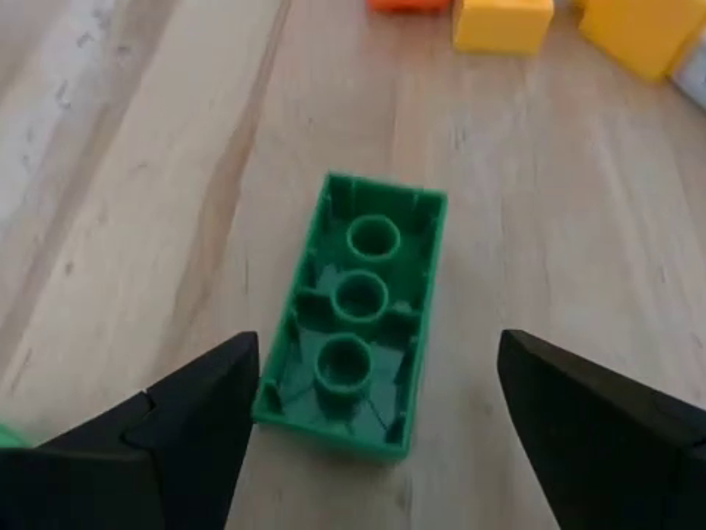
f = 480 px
Q1. What distance is the point at <328, 124> from the camera at?
A: 3 inches
B: 6 inches
A1. B: 6 inches

Q2. What's the depth to the point at <699, 106>?
A: 73 inches
B: 15 inches
C: 33 inches
D: 7 inches
A2. D: 7 inches

Q3. For this image, determine the depth of the flat green brick near <356, 317>.
A: 3 inches
B: 8 inches
C: 4 inches
A3. C: 4 inches

Q4. is the point at <181, 268> nearer to camera compared to the point at <586, 71>
A: No
B: Yes
A4. B: Yes

Q5. Is the point at <65, 177> at less than 10 inches from the camera?
A: No
B: Yes
A5. B: Yes

